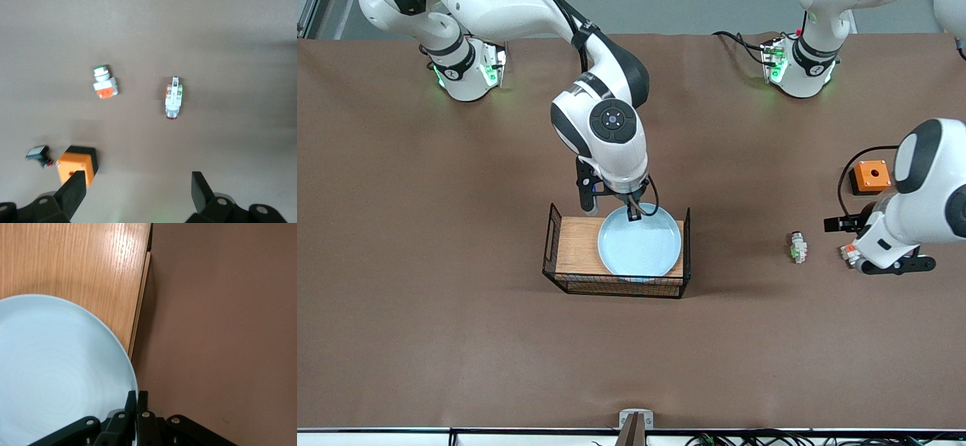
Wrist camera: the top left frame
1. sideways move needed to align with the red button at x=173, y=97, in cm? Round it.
5 cm right
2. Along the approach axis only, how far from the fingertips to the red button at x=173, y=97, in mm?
185 mm
